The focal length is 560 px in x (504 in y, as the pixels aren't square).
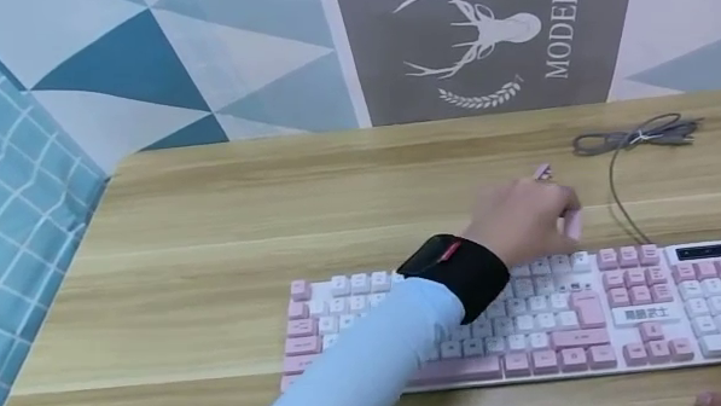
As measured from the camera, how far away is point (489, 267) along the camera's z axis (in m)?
0.40

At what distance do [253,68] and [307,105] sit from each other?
0.08 meters

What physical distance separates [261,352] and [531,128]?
0.41m

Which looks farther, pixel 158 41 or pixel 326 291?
pixel 158 41

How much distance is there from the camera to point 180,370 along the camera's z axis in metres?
0.53

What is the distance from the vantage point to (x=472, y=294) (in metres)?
0.39

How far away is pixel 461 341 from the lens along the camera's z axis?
467 mm

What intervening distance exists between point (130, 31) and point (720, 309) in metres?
0.66

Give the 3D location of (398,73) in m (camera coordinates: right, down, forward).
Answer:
(0.046, -0.168, 0.667)

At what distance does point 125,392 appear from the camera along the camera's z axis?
0.53 m

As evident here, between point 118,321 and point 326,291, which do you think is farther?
point 118,321

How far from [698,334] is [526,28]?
387 mm

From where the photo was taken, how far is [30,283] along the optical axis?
2.136ft

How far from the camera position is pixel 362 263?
571 mm

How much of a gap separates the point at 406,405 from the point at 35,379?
13.75 inches

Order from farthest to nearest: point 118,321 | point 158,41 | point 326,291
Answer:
1. point 158,41
2. point 118,321
3. point 326,291

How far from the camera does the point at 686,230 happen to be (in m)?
0.51

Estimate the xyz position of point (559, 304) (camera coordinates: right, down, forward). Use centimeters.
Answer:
(17.5, 9.9, 47.0)

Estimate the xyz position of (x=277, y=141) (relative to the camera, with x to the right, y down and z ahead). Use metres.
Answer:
(-0.103, -0.087, 0.751)

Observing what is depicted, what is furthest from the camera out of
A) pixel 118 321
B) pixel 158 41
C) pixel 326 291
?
pixel 158 41

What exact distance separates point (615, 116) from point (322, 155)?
1.184 feet

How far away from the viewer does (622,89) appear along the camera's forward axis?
2.143 feet
